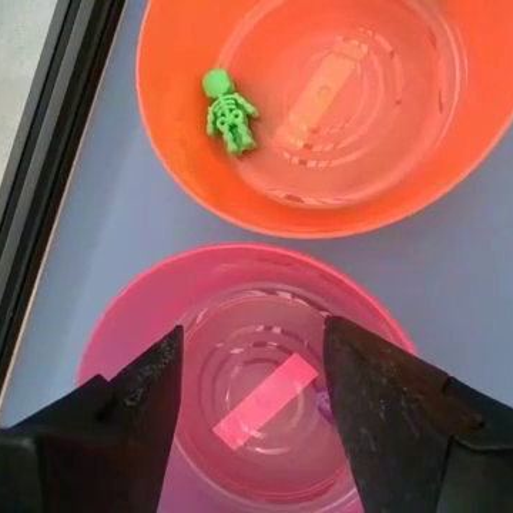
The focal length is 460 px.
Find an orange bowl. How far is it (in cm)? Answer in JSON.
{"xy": [261, 37], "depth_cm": 18.5}
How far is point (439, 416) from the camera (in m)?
0.063
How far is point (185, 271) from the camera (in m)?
0.157
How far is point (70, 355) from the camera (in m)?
0.216
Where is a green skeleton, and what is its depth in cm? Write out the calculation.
Pixel: (230, 111)
Endpoints: (228, 76), (235, 154)
Span in the image = sqrt((235 - 228)**2 + (154 - 76)**2) = 78 px
Physical span ~ 3.1 cm
Distance from the camera = focal length * physical span / span in the image = 460 * 3.1 / 78 = 18.3 cm
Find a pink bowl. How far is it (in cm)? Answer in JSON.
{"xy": [251, 294], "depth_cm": 17.5}
